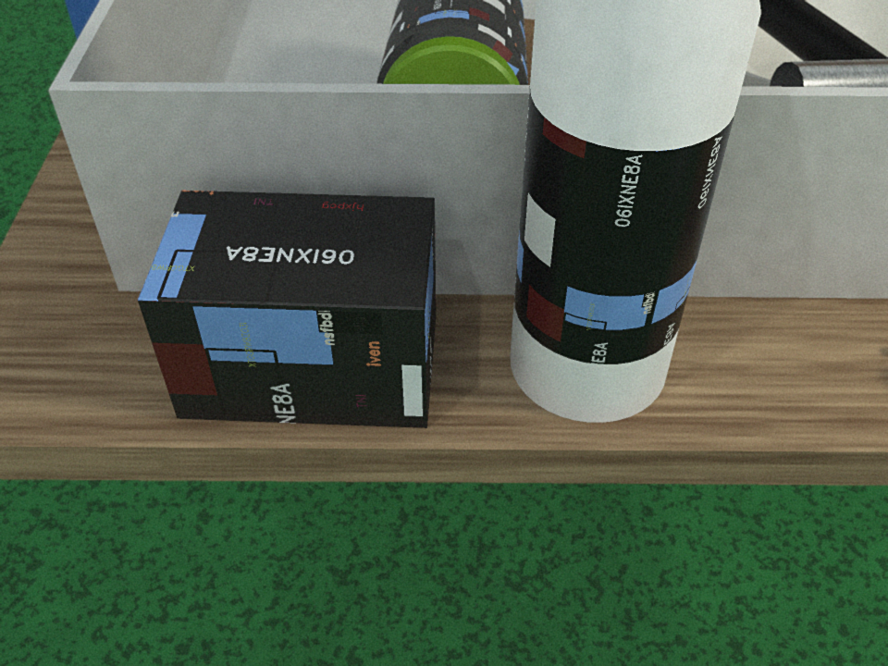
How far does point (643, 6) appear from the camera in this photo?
0.288m

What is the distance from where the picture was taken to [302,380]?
405 mm

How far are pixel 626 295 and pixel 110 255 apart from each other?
0.263m

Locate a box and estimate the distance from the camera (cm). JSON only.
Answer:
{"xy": [295, 308], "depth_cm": 37.3}

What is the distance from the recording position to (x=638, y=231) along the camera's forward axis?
345 mm

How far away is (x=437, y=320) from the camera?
473 millimetres

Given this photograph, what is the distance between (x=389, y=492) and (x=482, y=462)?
3.377ft

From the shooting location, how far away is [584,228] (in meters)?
0.350

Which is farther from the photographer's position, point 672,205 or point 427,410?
point 427,410

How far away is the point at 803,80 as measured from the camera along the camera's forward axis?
430 millimetres

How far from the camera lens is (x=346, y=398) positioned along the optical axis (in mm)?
412

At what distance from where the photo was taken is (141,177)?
435mm

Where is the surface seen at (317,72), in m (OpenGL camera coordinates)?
(-0.086, 0.178, -0.633)

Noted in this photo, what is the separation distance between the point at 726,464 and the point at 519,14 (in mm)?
271

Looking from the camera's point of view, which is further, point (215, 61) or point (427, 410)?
point (215, 61)

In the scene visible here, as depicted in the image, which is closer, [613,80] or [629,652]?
[613,80]

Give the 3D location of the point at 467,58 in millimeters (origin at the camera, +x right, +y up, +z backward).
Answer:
(11, 128, -434)

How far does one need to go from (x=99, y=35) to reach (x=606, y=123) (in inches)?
10.30
